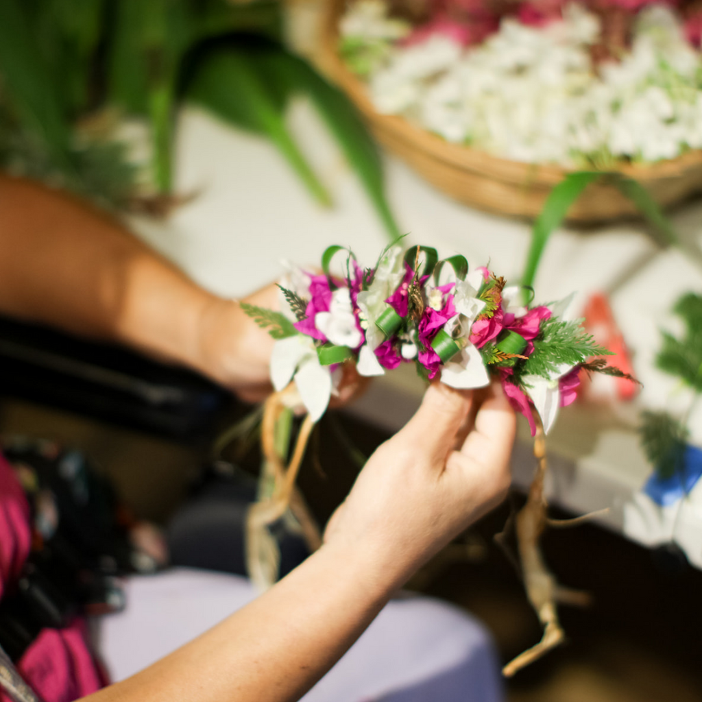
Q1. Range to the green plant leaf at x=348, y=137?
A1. About 69.7 cm from the camera.

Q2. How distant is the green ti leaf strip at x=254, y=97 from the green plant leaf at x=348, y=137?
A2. It's about 9.2 cm.

